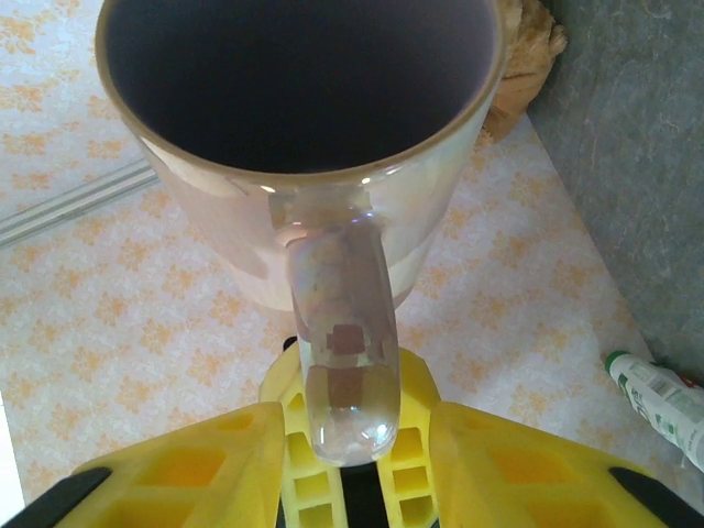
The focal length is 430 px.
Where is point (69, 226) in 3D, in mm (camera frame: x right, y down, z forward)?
(-486, -58, 722)

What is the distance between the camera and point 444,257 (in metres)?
0.64

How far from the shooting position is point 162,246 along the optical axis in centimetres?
69.6

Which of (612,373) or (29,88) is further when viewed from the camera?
(612,373)

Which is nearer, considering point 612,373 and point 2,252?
point 612,373

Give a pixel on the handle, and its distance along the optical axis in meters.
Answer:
(341, 341), 0.079 meters

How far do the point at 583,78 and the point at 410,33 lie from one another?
424mm

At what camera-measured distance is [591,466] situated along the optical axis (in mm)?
63

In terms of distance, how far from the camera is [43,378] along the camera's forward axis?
68.9 cm

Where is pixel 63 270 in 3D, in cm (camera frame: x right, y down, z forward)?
(-49.0, 1.6, 71.2)

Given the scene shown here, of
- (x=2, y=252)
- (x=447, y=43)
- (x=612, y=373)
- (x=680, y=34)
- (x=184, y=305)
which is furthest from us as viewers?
(x=2, y=252)

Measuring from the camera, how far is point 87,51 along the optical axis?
470 mm

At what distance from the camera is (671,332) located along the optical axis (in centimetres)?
47.6

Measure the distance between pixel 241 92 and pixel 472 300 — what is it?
0.54 meters

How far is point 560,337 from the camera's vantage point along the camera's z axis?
1.983 feet

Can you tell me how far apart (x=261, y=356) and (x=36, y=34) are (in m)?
0.47

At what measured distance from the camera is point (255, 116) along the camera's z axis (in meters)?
0.15

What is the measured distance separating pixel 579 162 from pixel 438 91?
484mm
